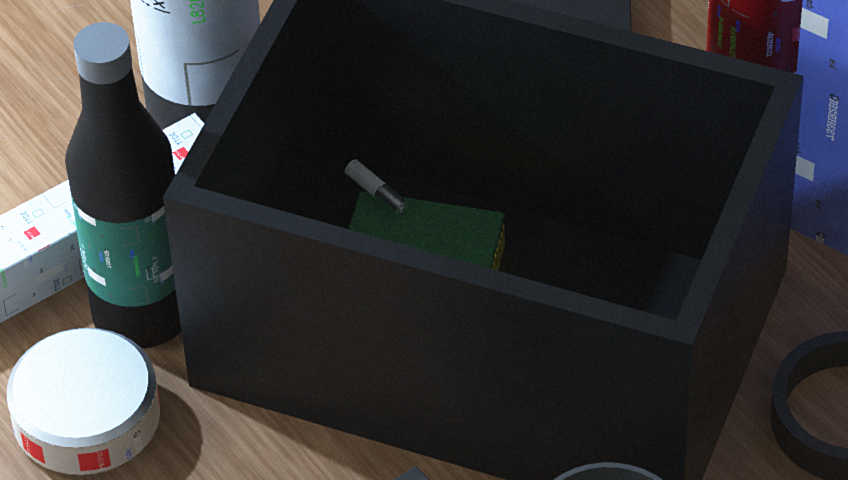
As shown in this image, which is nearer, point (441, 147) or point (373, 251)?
point (373, 251)

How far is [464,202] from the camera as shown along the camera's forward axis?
1995 mm

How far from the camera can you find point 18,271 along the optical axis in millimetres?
1927

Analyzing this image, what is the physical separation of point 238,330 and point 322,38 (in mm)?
193

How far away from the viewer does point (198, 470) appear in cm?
187.7

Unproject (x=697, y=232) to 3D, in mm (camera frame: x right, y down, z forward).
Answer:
(161, -4, 1943)

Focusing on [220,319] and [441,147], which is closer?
[220,319]

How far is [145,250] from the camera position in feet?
6.13

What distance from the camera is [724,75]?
1.83 metres

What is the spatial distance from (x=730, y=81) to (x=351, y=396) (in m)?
0.28

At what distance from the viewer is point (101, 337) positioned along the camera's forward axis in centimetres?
189.6

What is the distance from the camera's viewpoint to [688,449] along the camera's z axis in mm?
1789

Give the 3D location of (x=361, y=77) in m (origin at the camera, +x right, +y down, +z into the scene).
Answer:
(-0.037, -0.096, 1.950)

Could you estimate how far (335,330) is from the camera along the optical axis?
181.9 cm

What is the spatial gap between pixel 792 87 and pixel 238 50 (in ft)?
1.16

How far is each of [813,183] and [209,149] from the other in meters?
0.37
